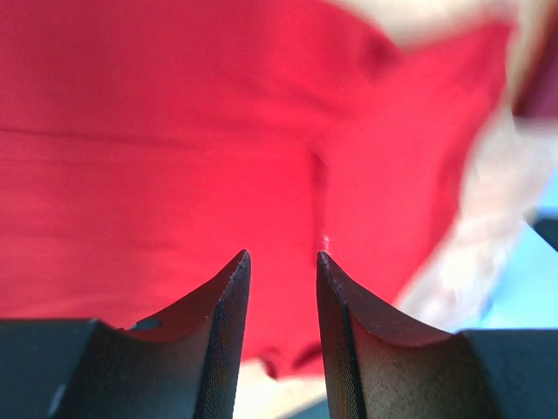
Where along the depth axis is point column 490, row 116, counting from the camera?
Approx. 40.0 centimetres
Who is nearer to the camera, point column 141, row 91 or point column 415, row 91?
Point column 141, row 91
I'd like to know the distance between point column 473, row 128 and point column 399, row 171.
Approx. 11.5 centimetres
